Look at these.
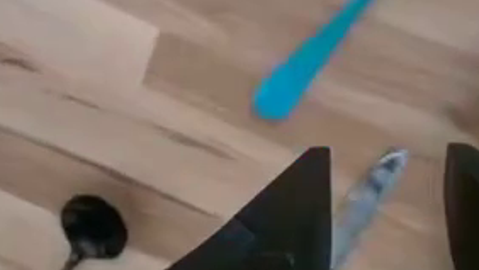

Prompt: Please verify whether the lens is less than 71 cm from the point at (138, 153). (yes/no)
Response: Yes

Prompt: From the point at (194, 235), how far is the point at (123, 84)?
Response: They're about 9.4 cm apart.

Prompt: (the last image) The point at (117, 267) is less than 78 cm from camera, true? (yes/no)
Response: Yes

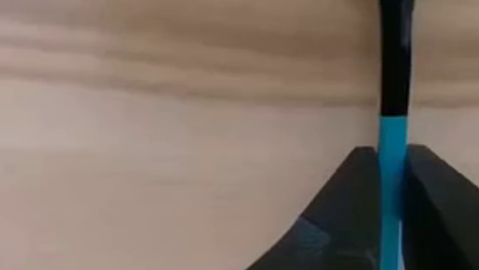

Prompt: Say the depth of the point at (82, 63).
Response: Estimated at 11.9 cm.

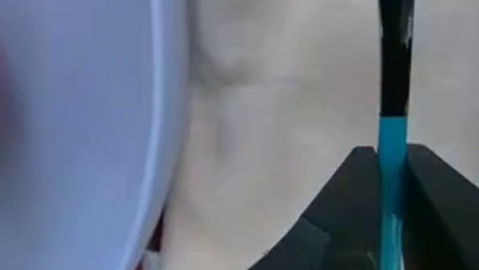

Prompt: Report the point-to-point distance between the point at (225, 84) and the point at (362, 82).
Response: Roughly 3.6 cm in a straight line.

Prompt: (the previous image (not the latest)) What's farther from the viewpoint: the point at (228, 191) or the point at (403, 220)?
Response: The point at (228, 191), I'd say.

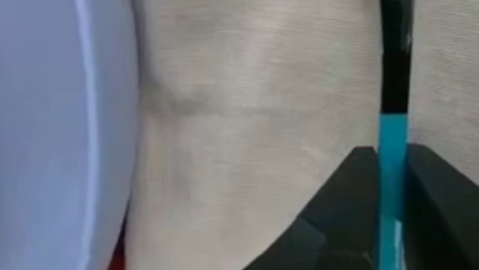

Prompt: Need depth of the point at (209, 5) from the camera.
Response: Maybe 11.6 cm.

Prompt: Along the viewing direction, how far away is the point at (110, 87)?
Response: Looks like 11.3 cm.

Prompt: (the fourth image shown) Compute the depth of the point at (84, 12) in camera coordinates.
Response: That's 10.3 cm.

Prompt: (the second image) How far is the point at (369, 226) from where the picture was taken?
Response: 7.1 cm from the camera.

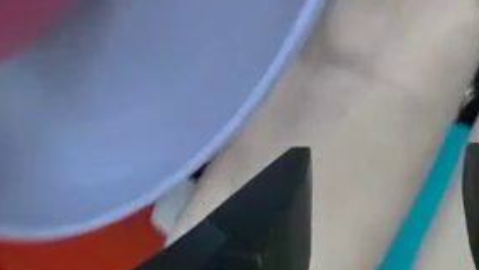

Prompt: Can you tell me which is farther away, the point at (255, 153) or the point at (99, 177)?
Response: The farther one is the point at (99, 177).

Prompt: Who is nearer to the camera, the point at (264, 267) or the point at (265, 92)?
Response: The point at (264, 267) is closer.

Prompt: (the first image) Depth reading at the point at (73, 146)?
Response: It's about 32.4 cm away.

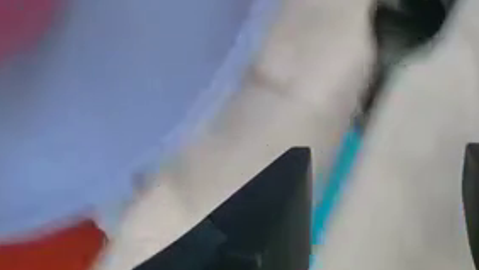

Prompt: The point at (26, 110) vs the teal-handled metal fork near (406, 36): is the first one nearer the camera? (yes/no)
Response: No

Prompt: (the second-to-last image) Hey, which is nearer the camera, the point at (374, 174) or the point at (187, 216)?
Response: The closer one is the point at (374, 174).

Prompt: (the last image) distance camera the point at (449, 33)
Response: 16.9 cm, roughly.

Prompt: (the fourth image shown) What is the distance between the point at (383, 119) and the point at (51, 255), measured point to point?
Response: About 11.7 cm, straight-line.

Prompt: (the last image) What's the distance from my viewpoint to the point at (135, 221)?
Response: Roughly 20.4 cm from the viewpoint.

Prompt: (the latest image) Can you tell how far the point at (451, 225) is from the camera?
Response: Roughly 16.7 cm from the viewpoint.

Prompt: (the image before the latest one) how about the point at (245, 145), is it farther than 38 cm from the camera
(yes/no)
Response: No

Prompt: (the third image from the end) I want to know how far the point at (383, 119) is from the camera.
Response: The point at (383, 119) sits about 10.3 cm away.

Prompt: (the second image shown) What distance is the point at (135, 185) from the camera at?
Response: The point at (135, 185) sits about 12.9 cm away.

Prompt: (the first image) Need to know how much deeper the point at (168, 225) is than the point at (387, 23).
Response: That's about 7.7 cm.

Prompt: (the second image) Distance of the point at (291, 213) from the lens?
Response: Around 12.5 cm.

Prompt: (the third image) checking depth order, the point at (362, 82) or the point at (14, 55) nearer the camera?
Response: The point at (362, 82) is closest.

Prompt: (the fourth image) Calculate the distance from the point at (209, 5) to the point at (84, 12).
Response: Looks like 2.5 cm.

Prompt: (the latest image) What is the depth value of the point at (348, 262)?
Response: Estimated at 18.2 cm.

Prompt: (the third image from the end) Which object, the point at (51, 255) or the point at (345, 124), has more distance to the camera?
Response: The point at (51, 255) is farther.

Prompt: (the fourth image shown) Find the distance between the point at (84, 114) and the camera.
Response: Around 15.3 cm.

